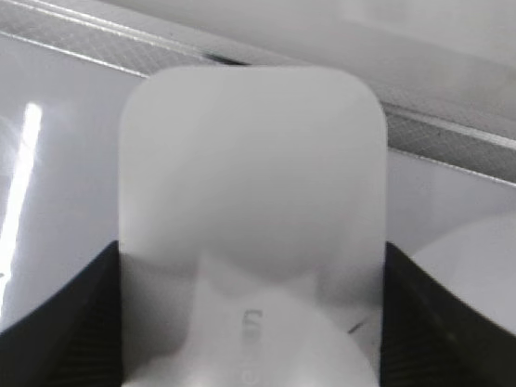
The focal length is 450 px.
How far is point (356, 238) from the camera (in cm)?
10.3
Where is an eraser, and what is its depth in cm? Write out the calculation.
Position in the image: (252, 199)
Endpoints: (119, 238), (385, 240)
Apparent size = √((385 - 119)² + (240 - 238)²) = 266 px
Real size ≈ 6.0 cm
Depth = focal length · real size / apparent size = 450 · 6.0 / 266 = 10.2 cm
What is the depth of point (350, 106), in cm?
10.2
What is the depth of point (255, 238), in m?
0.102
